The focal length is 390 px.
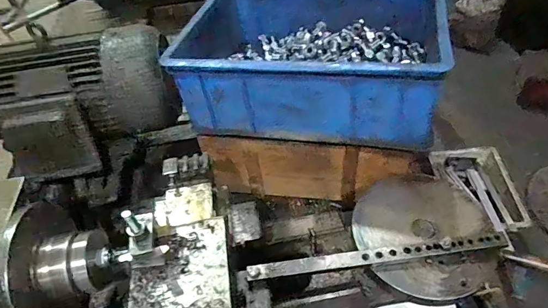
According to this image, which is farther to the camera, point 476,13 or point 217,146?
point 476,13

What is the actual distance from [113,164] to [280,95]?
362 mm

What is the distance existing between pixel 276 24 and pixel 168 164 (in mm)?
382

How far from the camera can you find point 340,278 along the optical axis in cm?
53.0

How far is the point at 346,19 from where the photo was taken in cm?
75.9

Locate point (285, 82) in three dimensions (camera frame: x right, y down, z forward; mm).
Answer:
(16, -102, 550)

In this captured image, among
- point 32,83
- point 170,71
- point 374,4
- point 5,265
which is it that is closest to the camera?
point 5,265

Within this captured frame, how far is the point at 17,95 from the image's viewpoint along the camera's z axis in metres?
0.635

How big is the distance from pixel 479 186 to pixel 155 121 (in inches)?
23.56

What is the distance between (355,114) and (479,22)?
2.097m

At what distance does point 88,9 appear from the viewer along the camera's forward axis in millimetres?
1362

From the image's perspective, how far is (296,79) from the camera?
54.1 centimetres

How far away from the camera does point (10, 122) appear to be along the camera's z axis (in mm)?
601

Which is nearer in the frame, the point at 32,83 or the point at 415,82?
the point at 415,82

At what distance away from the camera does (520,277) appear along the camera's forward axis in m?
0.591

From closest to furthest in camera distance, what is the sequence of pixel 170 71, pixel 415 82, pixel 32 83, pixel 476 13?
pixel 415 82 < pixel 170 71 < pixel 32 83 < pixel 476 13

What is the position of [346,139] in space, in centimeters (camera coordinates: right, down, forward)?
(11.2, -2.2, 60.0)

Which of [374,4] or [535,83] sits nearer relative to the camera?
[374,4]

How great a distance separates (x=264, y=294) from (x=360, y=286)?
128 millimetres

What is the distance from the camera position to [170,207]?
575 millimetres

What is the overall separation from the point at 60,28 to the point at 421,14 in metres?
1.238

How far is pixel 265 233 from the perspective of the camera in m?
0.576

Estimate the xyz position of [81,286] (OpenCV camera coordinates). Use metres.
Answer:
(-0.206, 0.142, 0.429)
